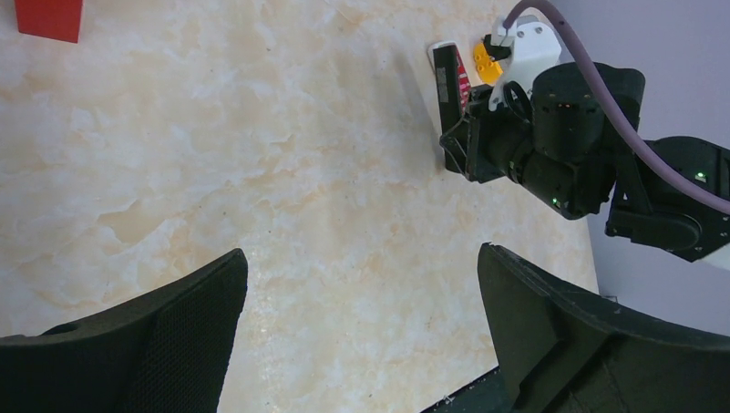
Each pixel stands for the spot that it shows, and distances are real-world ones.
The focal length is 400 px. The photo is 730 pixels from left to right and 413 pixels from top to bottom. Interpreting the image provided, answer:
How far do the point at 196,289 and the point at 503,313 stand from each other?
0.328ft

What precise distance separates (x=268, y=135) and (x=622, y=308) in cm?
32.6

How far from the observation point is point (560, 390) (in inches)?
3.80

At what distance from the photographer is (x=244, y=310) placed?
0.333m

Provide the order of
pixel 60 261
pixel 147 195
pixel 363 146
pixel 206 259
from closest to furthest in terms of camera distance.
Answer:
pixel 60 261 → pixel 147 195 → pixel 206 259 → pixel 363 146

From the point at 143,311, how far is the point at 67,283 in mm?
232

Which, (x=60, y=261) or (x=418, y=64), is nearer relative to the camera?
(x=60, y=261)

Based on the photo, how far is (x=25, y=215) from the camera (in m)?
0.253

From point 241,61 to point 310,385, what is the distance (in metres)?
0.303

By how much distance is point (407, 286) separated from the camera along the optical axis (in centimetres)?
45.2

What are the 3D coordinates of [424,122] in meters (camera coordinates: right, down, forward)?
(0.076, -0.108, 0.505)

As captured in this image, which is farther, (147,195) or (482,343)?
(482,343)

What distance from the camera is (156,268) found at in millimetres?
296

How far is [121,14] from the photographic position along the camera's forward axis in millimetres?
301

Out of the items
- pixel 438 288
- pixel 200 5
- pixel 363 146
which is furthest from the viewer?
pixel 438 288

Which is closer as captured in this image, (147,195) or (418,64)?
(147,195)

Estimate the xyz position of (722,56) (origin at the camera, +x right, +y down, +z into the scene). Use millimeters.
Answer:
(592, -248, 639)

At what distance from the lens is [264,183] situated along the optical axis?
35.8 centimetres

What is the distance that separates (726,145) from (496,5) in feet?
1.475

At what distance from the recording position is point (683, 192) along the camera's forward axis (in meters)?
0.256

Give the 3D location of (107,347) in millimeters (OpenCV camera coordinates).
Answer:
(-45, 25, 69)

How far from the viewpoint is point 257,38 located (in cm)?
37.2

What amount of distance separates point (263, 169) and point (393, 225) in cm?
16.3
